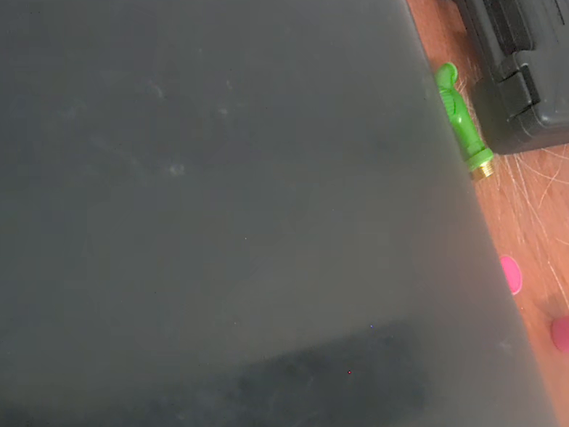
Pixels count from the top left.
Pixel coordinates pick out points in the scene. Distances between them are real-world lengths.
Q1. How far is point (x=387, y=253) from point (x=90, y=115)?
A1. Approximately 78 millimeters.

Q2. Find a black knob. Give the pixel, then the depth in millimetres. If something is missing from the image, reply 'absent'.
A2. absent

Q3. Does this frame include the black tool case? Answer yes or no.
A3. Yes.

